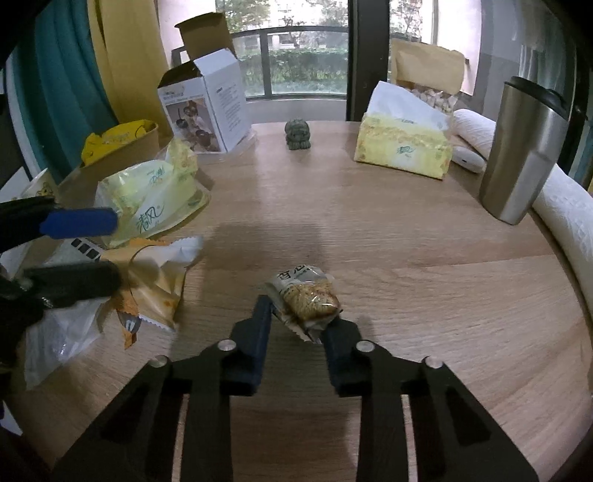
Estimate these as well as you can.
> Checking: how far is the white product box at (208, 108) from the small green figurine at (297, 135)?
1) 12.7 centimeters 2) 27.4 centimeters
1) 12.7 centimeters
> Camera distance of the wooden table at (408, 230)?
1) 30.2 centimeters 2) 18.1 centimeters 3) 10.9 centimeters 4) 50.3 centimeters
2) 18.1 centimeters
> How far is the yellow bag at (119, 145) from me, looking through this camera?
1) 27.0 centimeters 2) 13.4 centimeters
1) 27.0 centimeters
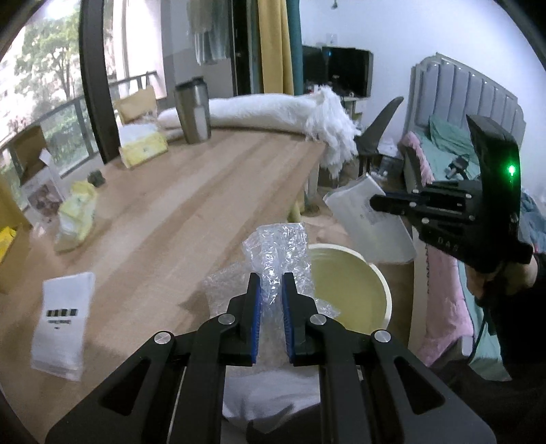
> Checking: how far is the wooden table at (190, 204) from the pale yellow trash bin at (382, 283)?
1) 34.9 centimeters 2) 51.7 centimeters
1) 34.9 centimeters
> Camera distance of the wooden table at (190, 204)?
1) 14.1 centimeters 2) 29.4 centimeters 3) 61.1 centimeters 4) 6.8 centimeters
2) 29.4 centimeters
> How far is the spot at pixel (215, 370) from me, looking through this camera?
1) 5.0 centimeters 2) 3.2 centimeters 3) 2.1 centimeters
1) 5.0 centimeters
